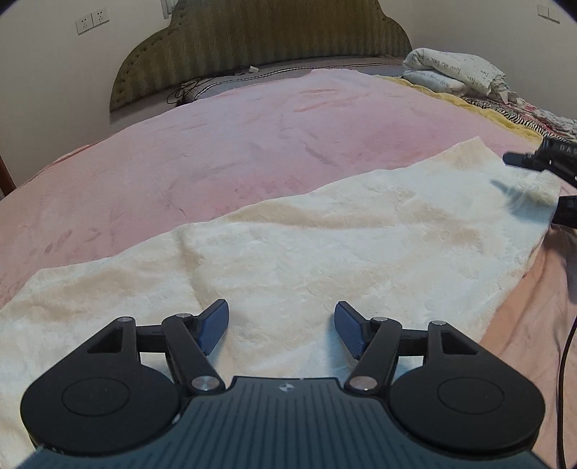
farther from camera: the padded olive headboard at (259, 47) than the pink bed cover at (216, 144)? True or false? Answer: True.
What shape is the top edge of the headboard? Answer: Curved, with rounded, scalloped corners
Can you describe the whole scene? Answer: A large piece of white cloth is spread across a pink-covered bed, with black gripper fingers in the foreground and part of another black gripper at the right edge. Behind the bed's surface are an olive headboard and a pale wall with outlets. Some folded bedding sits in the far right corner.
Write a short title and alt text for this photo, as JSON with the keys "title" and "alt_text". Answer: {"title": "White Cloth on a Pink Bed", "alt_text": "A white cloth item lies spread out on a pink bed cover, with black robot grippers in front and at the right edge."}
